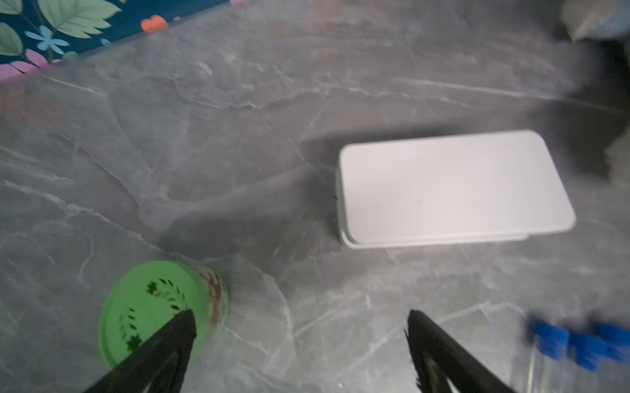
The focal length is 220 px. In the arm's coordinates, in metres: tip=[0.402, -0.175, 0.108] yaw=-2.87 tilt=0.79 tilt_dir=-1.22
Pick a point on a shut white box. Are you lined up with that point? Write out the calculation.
Shut white box: pixel (450, 187)
Spot straight below the gripper: (315, 299)
Gap right in the image ≈ 0.093 m
Gap up in the image ≈ 0.070 m
Image right, in the arm's axes = (cos(yaw), sin(yaw)) = (cos(-2.87), sin(-2.87)) = (-0.963, -0.268)
Image up, in the arm's axes = (-sin(yaw), cos(yaw)) = (0.268, -0.963)
Move = gap right × image right + gap up × image up = 0.093 × (-0.963, -0.268) + 0.070 × (0.268, -0.963) = (-0.071, -0.092) m
Target = tip + move = (0.402, -0.175) + (-0.071, -0.092) = (0.331, -0.267) m
Length of the move = √((-0.071)² + (-0.092)²) = 0.116 m
Lined up (within 0.02 m)? 0.116 ≥ 0.02, so no
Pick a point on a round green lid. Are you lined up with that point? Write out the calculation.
Round green lid: pixel (150, 306)
Spot straight below the gripper: (315, 299)
Gap right in the image ≈ -0.104 m
Gap up in the image ≈ 0.001 m
Image right, in the arm's axes = (cos(yaw), sin(yaw)) = (cos(-2.87), sin(-2.87)) = (-0.963, -0.268)
Image up, in the arm's axes = (-sin(yaw), cos(yaw)) = (0.268, -0.963)
Move = gap right × image right + gap up × image up = -0.104 × (-0.963, -0.268) + 0.001 × (0.268, -0.963) = (0.100, 0.027) m
Target = tip + move = (0.402, -0.175) + (0.100, 0.027) = (0.502, -0.148) m
Length of the move = √(0.100² + 0.027²) = 0.104 m
Lined up (within 0.02 m)? 0.104 ≥ 0.02, so no
